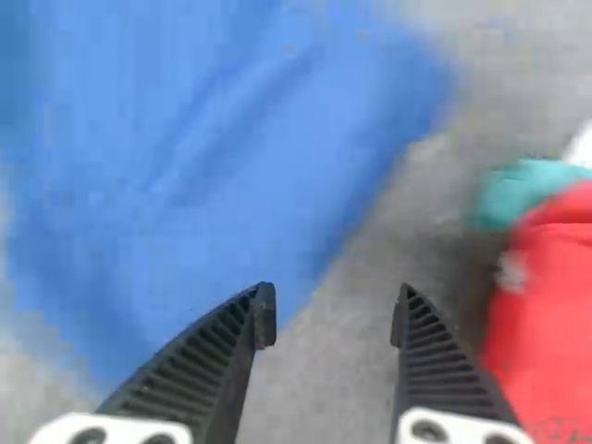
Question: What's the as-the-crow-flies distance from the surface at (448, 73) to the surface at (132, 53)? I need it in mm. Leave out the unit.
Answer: 149

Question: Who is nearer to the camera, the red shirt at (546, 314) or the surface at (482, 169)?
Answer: red shirt at (546, 314)

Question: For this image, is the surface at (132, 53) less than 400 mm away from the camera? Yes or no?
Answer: Yes.

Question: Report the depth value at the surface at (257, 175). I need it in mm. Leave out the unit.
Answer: 200

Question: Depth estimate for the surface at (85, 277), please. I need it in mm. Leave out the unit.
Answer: 194

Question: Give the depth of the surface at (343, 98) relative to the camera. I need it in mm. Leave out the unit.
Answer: 201

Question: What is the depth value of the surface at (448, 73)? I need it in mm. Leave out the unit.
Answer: 209

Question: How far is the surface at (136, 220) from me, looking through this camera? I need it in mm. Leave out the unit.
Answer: 194

